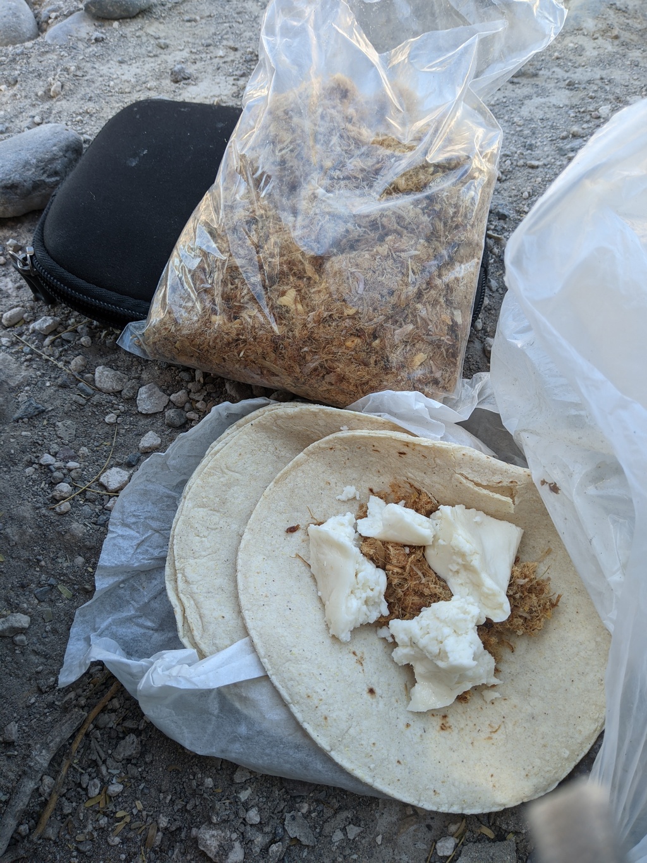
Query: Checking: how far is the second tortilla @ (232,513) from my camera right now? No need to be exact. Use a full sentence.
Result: The second tortilla @ (232,513) has a depth from the camera of 31 cm.
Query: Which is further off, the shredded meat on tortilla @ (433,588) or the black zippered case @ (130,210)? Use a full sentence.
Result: In this photo, of the shredded meat on tortilla @ (433,588) and the black zippered case @ (130,210), the more distant one is the black zippered case.
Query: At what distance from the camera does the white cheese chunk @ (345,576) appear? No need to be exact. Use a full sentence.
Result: The range from the camera to the white cheese chunk @ (345,576) is 29 cm.
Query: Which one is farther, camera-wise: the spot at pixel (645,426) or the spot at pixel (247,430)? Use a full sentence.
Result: Between the spot at pixel (645,426) and the spot at pixel (247,430), the object deeper in the scene is the spot at pixel (247,430).
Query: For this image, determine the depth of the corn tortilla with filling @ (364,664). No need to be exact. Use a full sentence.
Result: The camera's distance to the corn tortilla with filling @ (364,664) comes out to 29 cm.
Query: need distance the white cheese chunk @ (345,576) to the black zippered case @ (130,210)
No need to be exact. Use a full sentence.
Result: Going straight from the white cheese chunk @ (345,576) to the black zippered case @ (130,210) covers 18 cm.
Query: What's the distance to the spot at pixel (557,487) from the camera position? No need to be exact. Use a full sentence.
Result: The depth at the spot at pixel (557,487) is 29 cm.
